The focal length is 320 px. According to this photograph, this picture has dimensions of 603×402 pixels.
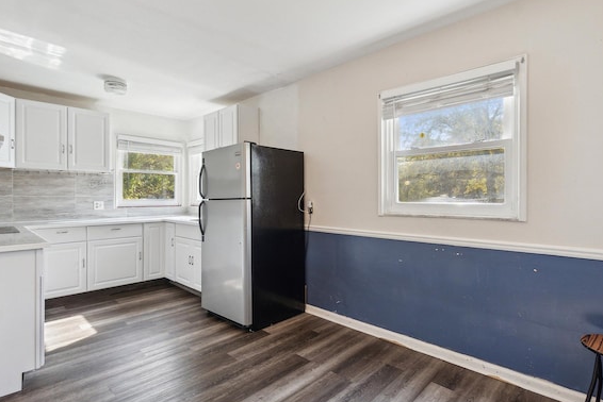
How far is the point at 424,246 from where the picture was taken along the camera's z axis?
242cm

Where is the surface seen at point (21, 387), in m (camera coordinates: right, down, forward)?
(-1.68, 1.12, 1.90)

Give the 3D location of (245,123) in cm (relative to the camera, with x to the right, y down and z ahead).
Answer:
(-64, -88, 364)

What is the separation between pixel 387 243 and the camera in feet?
8.64

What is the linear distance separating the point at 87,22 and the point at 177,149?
275 cm

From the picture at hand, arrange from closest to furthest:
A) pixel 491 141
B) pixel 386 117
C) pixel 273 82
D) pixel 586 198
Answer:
pixel 586 198 → pixel 491 141 → pixel 386 117 → pixel 273 82

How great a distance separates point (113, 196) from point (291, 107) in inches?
104

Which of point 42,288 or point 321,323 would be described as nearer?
point 42,288

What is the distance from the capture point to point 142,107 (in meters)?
4.21

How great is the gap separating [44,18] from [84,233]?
223 cm

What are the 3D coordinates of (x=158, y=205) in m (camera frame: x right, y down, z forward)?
(-2.07, 0.07, 4.61)

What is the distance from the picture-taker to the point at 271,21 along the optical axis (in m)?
2.22

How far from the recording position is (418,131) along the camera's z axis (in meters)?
2.51

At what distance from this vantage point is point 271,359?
2.30 meters

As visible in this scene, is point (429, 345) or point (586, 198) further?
point (429, 345)

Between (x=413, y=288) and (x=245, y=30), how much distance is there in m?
2.30

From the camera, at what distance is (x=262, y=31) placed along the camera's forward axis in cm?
235

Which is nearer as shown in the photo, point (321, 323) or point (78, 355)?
point (78, 355)

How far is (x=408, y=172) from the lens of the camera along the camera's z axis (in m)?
2.57

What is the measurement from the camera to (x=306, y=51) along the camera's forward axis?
2.68 m

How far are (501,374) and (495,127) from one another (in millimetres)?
1590

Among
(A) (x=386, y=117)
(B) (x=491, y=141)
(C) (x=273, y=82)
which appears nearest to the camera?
(B) (x=491, y=141)

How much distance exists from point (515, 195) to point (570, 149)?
369 millimetres
